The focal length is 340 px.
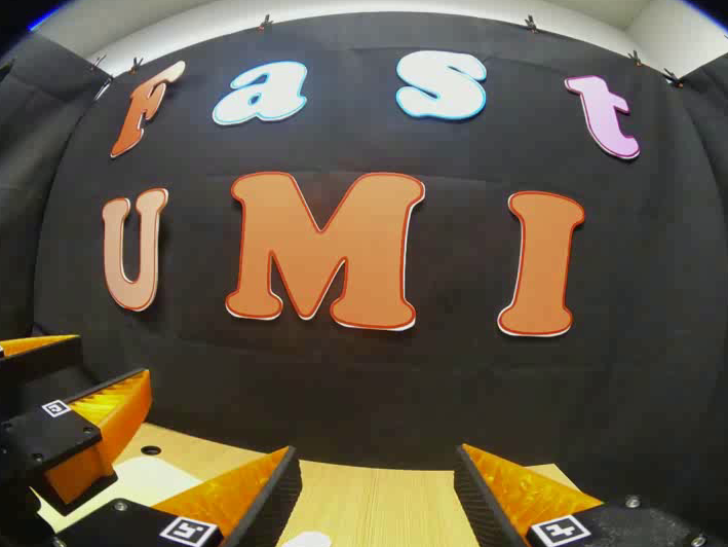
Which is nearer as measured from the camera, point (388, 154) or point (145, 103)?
point (388, 154)

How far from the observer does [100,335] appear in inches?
25.40

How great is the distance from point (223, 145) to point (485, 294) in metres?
0.641

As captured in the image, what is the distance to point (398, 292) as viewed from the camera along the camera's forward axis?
0.580 m

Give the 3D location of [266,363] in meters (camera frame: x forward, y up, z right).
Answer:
(0.615, -0.199, -0.196)

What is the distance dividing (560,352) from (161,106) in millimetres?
1164

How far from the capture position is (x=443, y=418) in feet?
1.955

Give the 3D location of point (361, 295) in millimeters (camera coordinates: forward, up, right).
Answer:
(585, -44, -4)

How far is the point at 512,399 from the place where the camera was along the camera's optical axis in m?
0.580

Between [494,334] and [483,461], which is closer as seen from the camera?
[483,461]

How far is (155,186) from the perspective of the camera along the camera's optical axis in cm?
63.4

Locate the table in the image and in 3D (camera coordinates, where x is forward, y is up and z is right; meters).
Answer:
(372, 513), at (0.461, -0.500, 0.012)

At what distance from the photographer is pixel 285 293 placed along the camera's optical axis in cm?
60.2

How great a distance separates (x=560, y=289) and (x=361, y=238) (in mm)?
395

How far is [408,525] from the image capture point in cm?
42.2

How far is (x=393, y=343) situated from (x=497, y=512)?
20.48 inches

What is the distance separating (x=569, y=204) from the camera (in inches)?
21.89

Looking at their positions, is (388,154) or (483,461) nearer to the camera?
(483,461)
